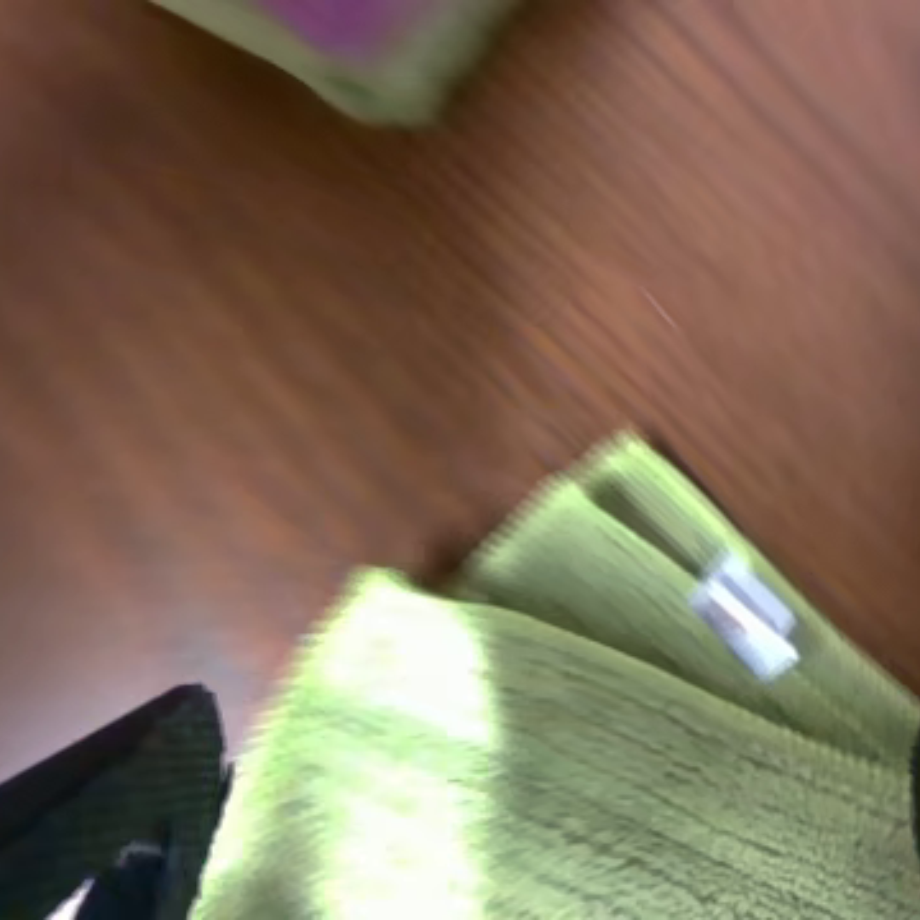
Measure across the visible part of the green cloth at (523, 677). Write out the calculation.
Actual size ≈ 12.5 cm
Opposite edges: (291, 679), (886, 676)
Size in pixels = √((886 − 291)² + (679 − 676)²) = 595 px
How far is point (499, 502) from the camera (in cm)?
18.5
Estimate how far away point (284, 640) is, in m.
0.174
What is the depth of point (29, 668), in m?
0.168
